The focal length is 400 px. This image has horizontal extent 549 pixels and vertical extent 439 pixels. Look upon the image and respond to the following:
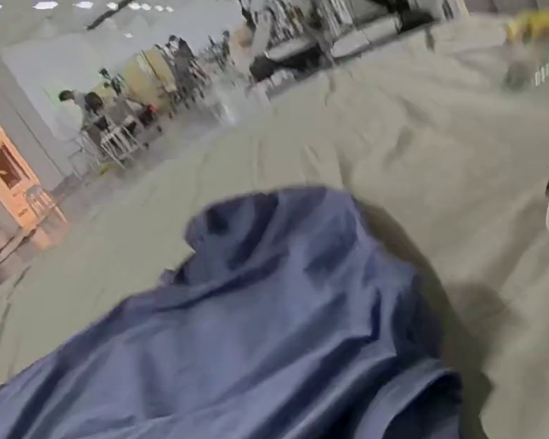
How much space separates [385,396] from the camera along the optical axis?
165 millimetres

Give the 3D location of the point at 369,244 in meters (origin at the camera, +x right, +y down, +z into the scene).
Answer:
(0.064, 0.016, 0.266)

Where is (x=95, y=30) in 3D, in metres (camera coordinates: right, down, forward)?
(-3.190, -3.383, 6.285)

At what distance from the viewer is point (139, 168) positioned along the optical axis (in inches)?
178.74

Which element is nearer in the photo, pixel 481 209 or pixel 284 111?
pixel 481 209

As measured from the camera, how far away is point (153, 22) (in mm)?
6347

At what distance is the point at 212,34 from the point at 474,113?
6.806m

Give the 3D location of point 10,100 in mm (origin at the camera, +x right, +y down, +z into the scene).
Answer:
(-4719, -2283, 6136)

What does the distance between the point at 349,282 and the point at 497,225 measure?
11.3 centimetres

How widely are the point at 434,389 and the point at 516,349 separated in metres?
0.052

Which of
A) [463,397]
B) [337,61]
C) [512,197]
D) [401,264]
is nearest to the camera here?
[463,397]

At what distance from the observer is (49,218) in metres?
5.660

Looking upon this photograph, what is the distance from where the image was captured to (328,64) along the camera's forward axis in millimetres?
3674

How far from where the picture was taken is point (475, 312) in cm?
20.4

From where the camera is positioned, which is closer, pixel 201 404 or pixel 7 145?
pixel 201 404

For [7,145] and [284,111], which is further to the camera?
[7,145]

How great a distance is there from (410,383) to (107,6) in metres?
7.790

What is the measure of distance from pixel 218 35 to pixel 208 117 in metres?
2.479

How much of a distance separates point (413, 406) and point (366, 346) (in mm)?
43

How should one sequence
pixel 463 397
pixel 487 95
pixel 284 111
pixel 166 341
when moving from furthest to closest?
pixel 284 111, pixel 487 95, pixel 166 341, pixel 463 397

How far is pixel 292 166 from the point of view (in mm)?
520

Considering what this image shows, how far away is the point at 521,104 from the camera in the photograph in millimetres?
372

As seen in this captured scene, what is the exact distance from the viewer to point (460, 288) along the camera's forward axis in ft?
0.737
